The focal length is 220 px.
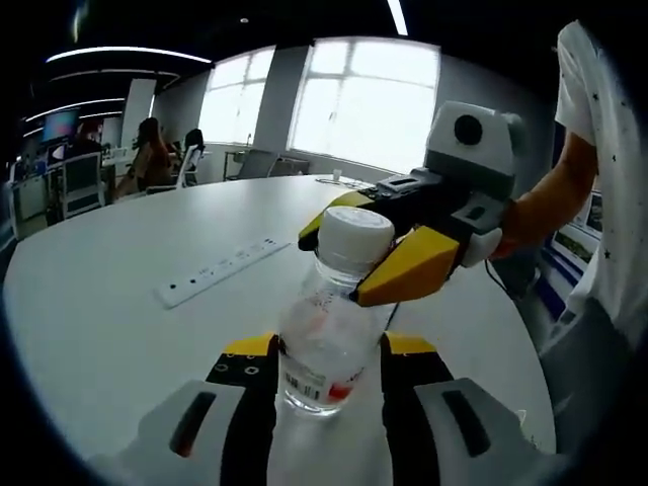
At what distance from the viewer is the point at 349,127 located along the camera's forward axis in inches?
91.82

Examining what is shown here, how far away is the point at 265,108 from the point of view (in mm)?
2604

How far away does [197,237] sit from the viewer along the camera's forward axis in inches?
15.41

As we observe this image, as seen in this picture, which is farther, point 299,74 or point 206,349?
point 299,74

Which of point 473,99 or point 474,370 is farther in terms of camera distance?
point 473,99

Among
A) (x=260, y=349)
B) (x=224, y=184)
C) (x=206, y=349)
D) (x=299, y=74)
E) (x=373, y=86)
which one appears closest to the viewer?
(x=260, y=349)

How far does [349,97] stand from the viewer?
7.237 feet

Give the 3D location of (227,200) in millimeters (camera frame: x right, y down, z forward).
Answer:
(-348, -136, 653)

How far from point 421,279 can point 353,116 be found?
268.2cm

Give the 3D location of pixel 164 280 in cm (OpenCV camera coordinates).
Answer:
(-25.2, 6.0, 24.8)

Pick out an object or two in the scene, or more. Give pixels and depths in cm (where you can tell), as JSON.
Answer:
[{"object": "white cap", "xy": [354, 233], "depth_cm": 8.3}, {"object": "clear plastic water bottle", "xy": [322, 339]}, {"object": "white power strip", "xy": [218, 271], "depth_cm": 31.0}, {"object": "round white table", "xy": [111, 304]}]

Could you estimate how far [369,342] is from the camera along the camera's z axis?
0.094 meters

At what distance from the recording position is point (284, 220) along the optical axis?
0.586 metres

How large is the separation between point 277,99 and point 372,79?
1.345m

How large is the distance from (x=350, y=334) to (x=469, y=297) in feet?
1.394

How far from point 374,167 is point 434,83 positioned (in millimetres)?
1339

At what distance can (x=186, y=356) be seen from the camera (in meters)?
0.161

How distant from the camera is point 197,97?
3.092 meters
